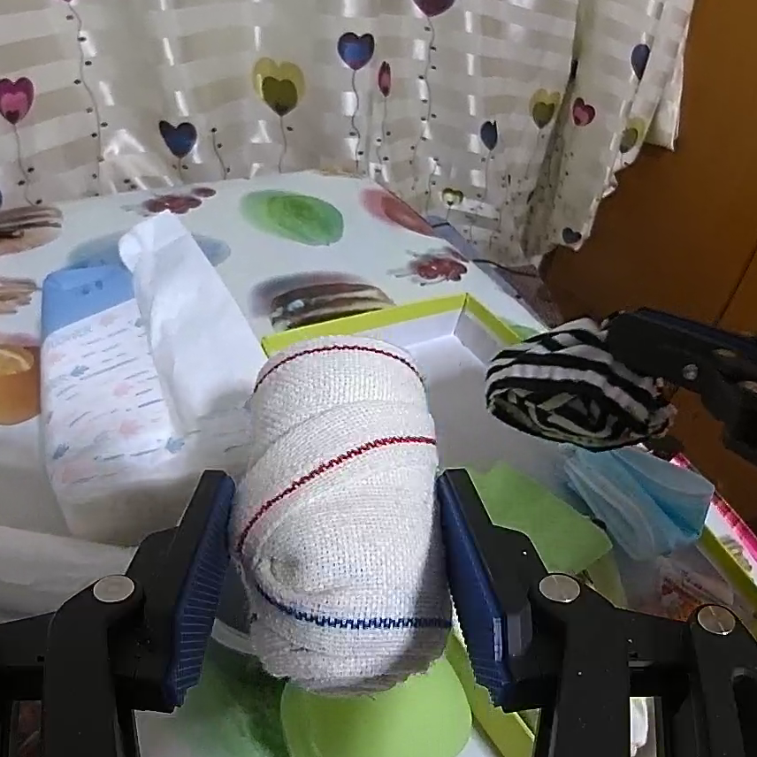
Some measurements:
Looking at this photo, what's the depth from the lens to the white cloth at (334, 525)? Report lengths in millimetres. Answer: Roughly 94 millimetres.
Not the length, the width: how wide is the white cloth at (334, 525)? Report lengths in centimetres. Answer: About 4.0 centimetres, judging by the image.
